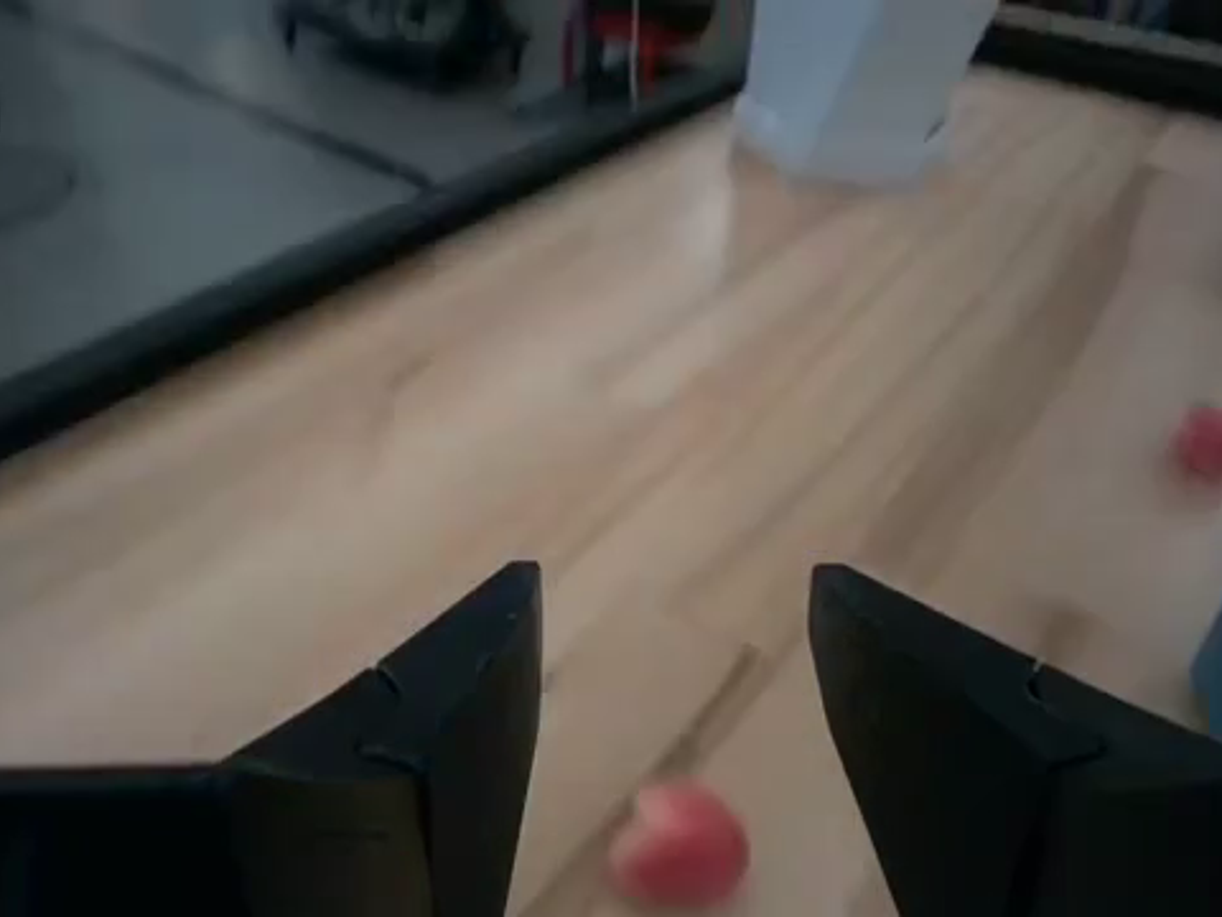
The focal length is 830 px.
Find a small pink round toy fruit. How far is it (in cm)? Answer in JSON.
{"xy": [681, 852], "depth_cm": 18.1}
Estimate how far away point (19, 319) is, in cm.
187.6
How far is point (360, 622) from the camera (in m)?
0.24
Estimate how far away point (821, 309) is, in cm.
37.5
